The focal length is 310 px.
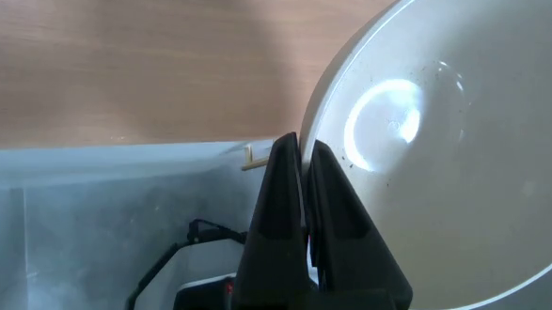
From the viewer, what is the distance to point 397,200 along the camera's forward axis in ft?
0.557

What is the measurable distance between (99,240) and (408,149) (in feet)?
2.961

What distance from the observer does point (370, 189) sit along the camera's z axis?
0.551 ft

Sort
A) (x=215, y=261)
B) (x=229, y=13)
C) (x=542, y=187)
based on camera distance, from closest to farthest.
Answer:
(x=542, y=187) → (x=229, y=13) → (x=215, y=261)

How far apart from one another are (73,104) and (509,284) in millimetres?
249

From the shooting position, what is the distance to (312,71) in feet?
0.852

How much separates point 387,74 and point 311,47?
126 millimetres

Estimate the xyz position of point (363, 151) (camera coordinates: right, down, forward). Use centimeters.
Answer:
(4.7, -0.2, 16.5)

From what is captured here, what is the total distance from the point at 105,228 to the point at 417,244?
0.893m

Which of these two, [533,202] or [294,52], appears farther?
[294,52]

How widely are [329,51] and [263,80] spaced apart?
0.076m

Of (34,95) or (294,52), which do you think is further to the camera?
(294,52)

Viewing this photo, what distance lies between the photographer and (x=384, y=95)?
6.26 inches

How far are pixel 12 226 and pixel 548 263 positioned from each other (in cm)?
91.0

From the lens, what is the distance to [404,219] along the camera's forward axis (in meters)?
0.167

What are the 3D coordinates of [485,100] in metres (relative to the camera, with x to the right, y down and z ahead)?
(0.112, -0.029, 0.162)

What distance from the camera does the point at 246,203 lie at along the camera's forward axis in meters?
1.046

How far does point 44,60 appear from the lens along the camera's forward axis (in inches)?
6.82

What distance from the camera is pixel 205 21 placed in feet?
0.734

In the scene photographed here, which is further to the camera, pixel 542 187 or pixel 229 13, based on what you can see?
pixel 229 13

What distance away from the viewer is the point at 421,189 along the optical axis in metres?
0.172

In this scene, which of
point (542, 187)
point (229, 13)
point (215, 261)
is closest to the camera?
point (542, 187)

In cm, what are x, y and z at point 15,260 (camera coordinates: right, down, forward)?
(-59.4, 24.2, 68.8)
